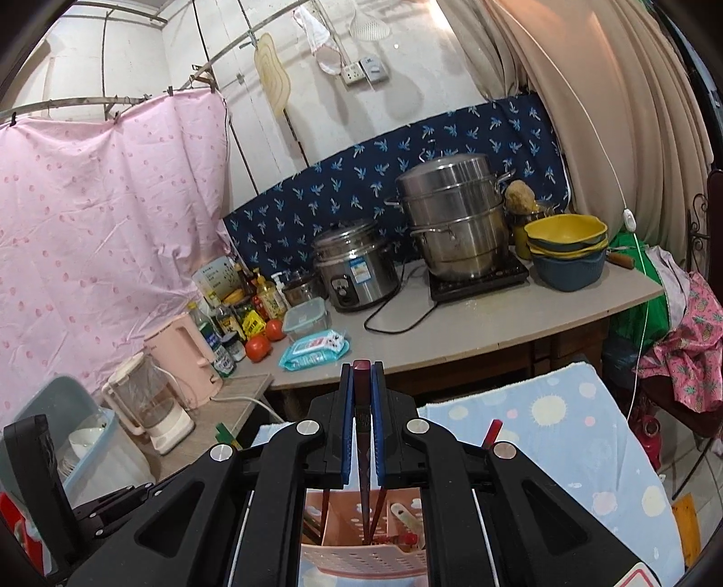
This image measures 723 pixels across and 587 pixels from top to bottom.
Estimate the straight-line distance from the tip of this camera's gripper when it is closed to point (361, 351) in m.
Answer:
0.571

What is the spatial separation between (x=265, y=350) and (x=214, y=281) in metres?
0.461

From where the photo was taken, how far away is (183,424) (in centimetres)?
54.8

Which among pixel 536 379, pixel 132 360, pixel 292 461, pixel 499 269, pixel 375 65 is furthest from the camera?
pixel 375 65

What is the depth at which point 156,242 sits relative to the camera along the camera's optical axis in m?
0.823

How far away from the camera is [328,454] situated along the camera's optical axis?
0.236 ft

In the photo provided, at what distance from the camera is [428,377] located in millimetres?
697

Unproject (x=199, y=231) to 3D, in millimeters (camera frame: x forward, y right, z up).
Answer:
(1012, -690, 303)

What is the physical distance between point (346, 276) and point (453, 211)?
374 mm

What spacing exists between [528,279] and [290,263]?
97.3 centimetres

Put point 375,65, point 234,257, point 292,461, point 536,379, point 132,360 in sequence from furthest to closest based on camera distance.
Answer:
point 234,257
point 375,65
point 132,360
point 536,379
point 292,461

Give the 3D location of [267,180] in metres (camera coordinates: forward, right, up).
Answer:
(1.151, -0.443, 0.566)

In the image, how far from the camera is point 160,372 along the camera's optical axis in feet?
1.936

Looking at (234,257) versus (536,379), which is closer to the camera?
(536,379)

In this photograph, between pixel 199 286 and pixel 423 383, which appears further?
pixel 199 286

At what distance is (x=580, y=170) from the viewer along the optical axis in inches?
26.39

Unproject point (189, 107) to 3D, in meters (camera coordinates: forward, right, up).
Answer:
(0.824, -0.766, 0.864)

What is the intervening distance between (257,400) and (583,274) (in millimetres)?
848

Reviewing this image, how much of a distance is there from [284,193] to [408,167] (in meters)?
0.508

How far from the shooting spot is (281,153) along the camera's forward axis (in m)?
1.085

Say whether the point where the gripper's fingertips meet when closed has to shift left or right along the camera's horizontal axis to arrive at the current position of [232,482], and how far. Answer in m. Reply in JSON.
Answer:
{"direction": "left", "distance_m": 0.037}

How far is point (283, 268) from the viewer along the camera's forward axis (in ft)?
4.128

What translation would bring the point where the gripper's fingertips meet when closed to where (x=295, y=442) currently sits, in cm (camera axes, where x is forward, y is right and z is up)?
(-5.8, -2.0, -0.3)

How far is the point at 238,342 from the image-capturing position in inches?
35.62

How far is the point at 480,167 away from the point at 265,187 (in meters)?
0.958

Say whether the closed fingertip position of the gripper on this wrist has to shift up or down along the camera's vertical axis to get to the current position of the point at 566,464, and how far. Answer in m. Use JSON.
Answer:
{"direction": "down", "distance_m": 0.185}

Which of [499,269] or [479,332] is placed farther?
[499,269]
